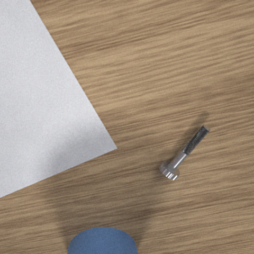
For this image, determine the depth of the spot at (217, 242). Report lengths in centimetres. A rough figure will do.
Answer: That's 28 centimetres.
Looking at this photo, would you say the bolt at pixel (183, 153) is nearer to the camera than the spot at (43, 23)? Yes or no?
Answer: No.
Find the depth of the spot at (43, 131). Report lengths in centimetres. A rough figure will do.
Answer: It's 21 centimetres away.
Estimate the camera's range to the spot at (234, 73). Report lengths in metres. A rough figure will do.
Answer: Maybe 0.20 metres.
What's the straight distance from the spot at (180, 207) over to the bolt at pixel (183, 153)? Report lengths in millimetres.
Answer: Looks like 60 millimetres.
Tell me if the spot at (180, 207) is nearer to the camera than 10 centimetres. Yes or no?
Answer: No.
